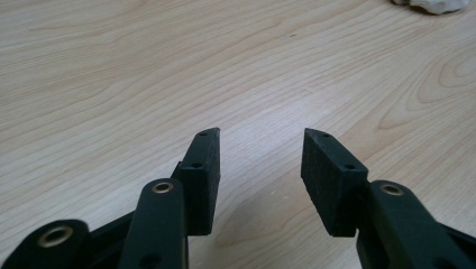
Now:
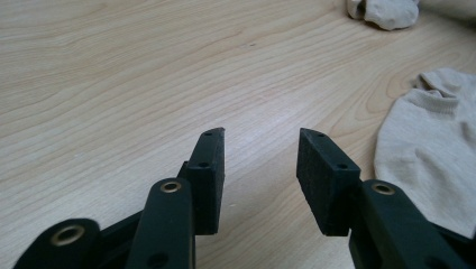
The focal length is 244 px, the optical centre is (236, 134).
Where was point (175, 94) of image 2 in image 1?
[220, 87]
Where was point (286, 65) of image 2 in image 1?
[329, 55]
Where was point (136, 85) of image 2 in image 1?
[181, 79]
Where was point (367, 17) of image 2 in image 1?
[413, 1]
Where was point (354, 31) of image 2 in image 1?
[398, 18]
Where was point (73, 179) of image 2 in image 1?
[130, 170]
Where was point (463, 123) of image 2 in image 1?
out of view
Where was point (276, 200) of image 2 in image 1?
hidden
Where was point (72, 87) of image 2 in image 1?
[121, 82]
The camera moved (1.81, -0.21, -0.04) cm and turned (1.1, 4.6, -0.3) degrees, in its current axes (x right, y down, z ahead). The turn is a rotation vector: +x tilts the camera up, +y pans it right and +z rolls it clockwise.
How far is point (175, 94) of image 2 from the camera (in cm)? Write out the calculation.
Same point in image 1: (220, 87)
Lens distortion: small
With the camera's turn undone = (220, 87) rotated by (-1.1, -4.6, 0.3) degrees = (201, 91)
Disparity in x = 201 - 175 = 26 px
Pixels from centre = 201 - 236 = -35 px
Depth = (focal length × move right - pixels from centre × move ahead) / disparity = (244 × 1.81 - (-35) × (-0.04)) / 26 = (441.64 - 1.4) / 26 = 440.24 / 26 = 16.9 cm
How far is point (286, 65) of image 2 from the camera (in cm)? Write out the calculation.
Same point in image 1: (329, 55)
Lens distortion: small
With the camera's turn undone = (329, 55) rotated by (-1.1, -4.6, 0.3) degrees = (307, 63)
Disparity in x = 307 - 286 = 21 px
Pixels from centre = 307 - 236 = 71 px
Depth = (focal length × move right - pixels from centre × move ahead) / disparity = (244 × 1.81 - 71 × (-0.04)) / 21 = (441.64 - (-2.84)) / 21 = 444.48 / 21 = 21.2 cm
